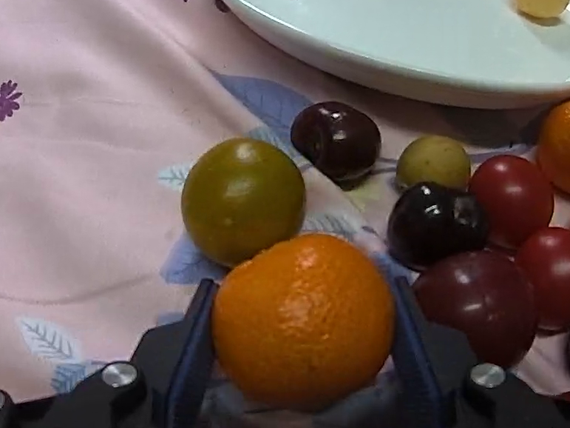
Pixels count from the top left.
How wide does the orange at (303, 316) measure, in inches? About 1.7 inches, judging by the image.
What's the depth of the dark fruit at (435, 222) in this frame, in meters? I'd say 0.129 meters.
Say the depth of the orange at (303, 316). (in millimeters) The camera is 94 millimeters from the orange at (303, 316).
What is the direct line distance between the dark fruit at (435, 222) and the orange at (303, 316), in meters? My estimate is 0.055 meters.
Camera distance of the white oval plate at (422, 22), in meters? 0.237 meters, roughly.
